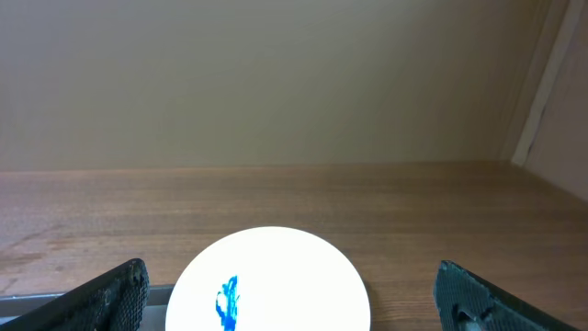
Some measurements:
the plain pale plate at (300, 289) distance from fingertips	9.2 inches
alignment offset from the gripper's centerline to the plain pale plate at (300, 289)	right by 0.4 inches / down by 6.9 inches
